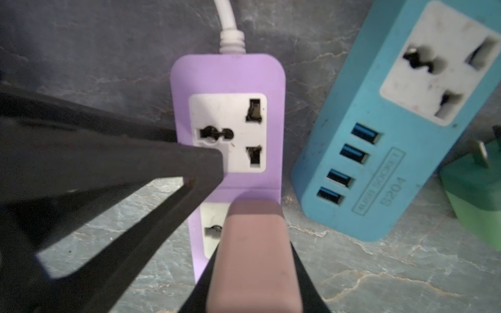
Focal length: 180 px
Pick the item nearer the photo's left edge: the blue power strip at (x=387, y=128) or the purple power strip at (x=202, y=73)?
Answer: the purple power strip
If I drag the blue power strip at (x=387, y=128) straight toward the purple power strip at (x=202, y=73), which way does it move in the image, right or left?
Answer: left
